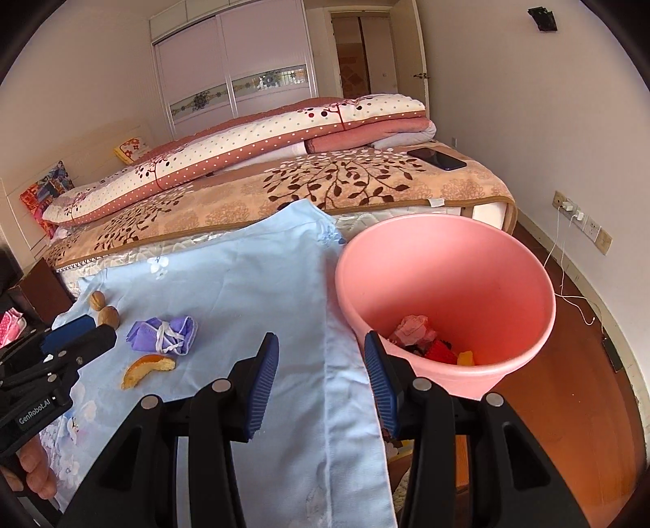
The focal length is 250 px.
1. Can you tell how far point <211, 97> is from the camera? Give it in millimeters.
2015 mm.
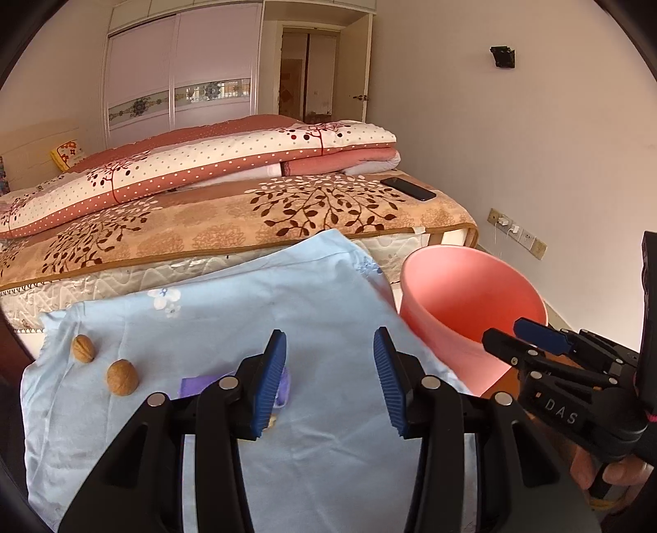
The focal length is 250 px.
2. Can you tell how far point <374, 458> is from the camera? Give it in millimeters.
157 mm.
